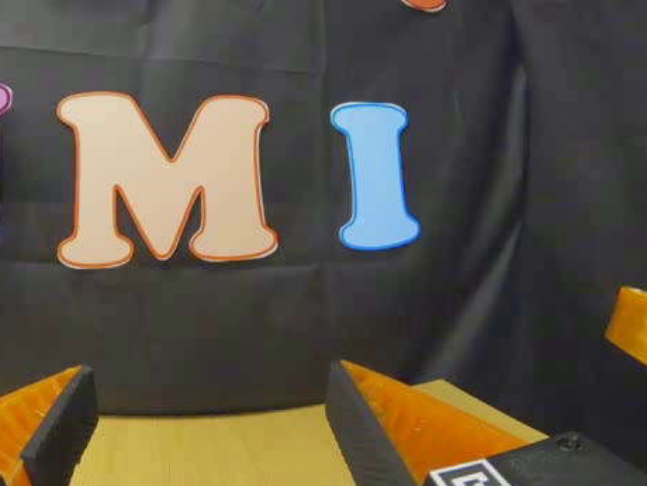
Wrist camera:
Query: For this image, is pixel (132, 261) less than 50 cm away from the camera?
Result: no
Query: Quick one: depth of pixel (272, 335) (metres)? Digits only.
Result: 0.728
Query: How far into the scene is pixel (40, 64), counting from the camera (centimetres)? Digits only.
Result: 51.7
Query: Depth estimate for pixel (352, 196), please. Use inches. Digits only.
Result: 29.7
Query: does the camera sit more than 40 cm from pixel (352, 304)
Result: yes
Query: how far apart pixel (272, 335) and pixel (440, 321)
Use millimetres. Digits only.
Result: 349
